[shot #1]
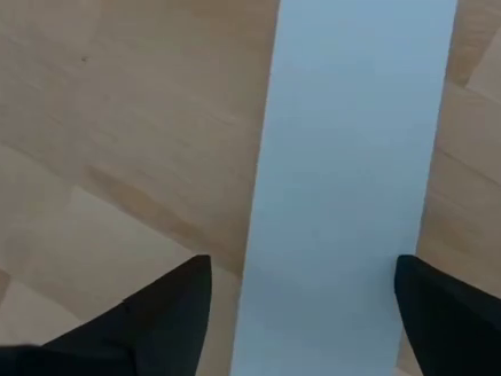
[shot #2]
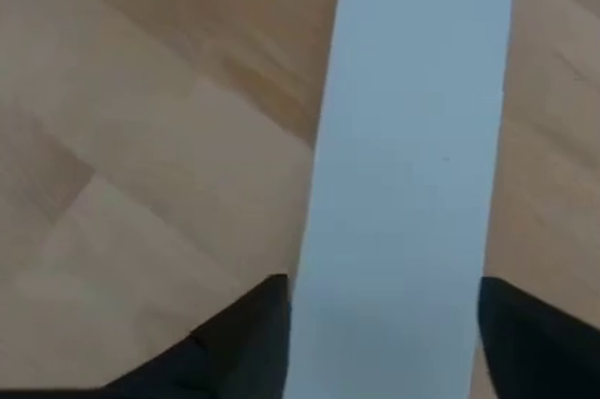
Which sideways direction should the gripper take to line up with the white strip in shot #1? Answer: right
